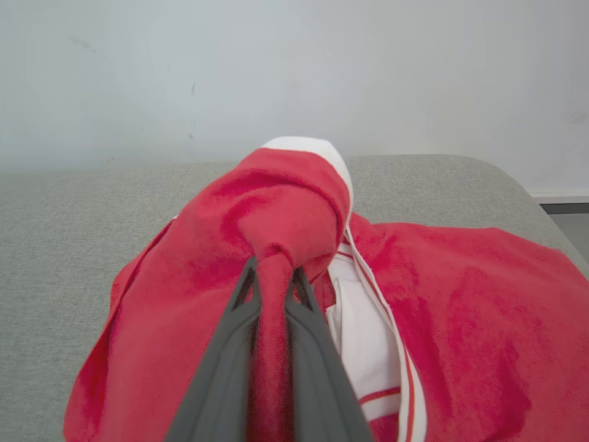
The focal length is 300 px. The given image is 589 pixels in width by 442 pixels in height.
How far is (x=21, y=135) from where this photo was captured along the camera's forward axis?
53.8cm

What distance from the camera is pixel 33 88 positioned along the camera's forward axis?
46.8 centimetres

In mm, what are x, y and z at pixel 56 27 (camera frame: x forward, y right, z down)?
(401, -346, -281)

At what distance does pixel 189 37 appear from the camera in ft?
1.380

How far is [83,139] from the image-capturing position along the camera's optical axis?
543mm

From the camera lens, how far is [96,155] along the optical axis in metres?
0.573

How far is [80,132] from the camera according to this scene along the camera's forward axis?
20.97 inches

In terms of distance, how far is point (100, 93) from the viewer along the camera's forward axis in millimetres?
477

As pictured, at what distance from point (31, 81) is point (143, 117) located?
0.605 feet

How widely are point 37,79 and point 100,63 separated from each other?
0.122 meters

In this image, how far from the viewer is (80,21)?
397 mm

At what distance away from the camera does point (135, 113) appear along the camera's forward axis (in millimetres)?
508

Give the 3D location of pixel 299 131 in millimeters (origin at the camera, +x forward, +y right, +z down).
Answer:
(542, 9, -161)

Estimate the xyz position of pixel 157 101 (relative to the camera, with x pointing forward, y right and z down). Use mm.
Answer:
(492, -231, -202)
